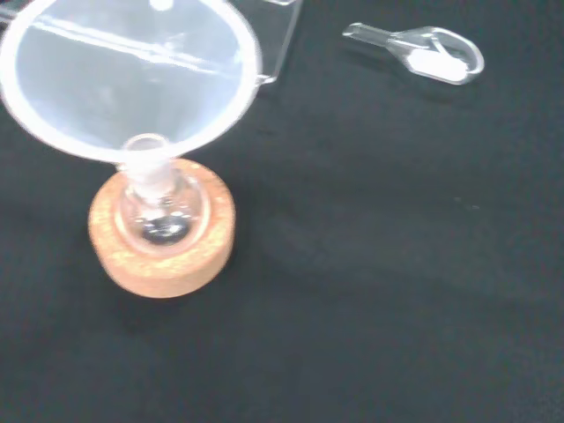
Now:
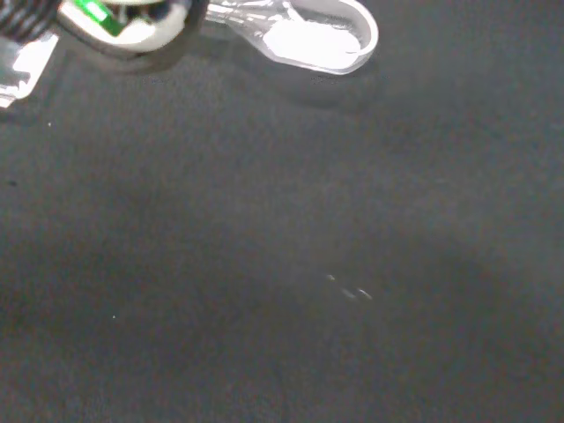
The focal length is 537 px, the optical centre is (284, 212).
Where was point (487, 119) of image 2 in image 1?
[545, 118]
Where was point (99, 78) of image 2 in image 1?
[308, 76]
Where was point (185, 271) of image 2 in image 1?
[376, 188]
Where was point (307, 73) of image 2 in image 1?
[433, 82]
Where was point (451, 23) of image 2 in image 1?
[520, 59]
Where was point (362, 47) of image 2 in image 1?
[471, 69]
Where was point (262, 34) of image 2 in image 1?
[406, 56]
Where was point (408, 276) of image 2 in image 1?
[504, 200]
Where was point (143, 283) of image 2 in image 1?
[353, 192]
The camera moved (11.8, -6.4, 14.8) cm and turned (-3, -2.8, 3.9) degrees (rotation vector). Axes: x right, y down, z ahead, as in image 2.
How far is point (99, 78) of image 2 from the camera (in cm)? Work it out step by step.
Same point in image 1: (308, 76)
Lens distortion: small
Without the rotation = (308, 76) rotated by (3, 2.8, -3.9) degrees = (324, 43)
Parallax in x = 324 - 99 = 225 px
Pixels from centre = 324 - 284 = 40 px
Depth = (focal length · move right - pixels from centre · move ahead) / parallax = (537 · 11.8 - 40 · 14.8) / 225 = (6336.6 - 592) / 225 = 5744.6 / 225 = 25.5 cm
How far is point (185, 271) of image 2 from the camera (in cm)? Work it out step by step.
Same point in image 1: (376, 188)
Lens distortion: small
Without the rotation = (376, 188) rotated by (3, 2.8, -3.9) degrees = (401, 152)
Parallax in x = 401 - 185 = 216 px
Pixels from centre = 401 - 284 = 117 px
Depth = (focal length · move right - pixels from centre · move ahead) / parallax = (537 · 11.8 - 117 · 14.8) / 216 = (6336.6 - 1731.6) / 216 = 4605 / 216 = 21.3 cm
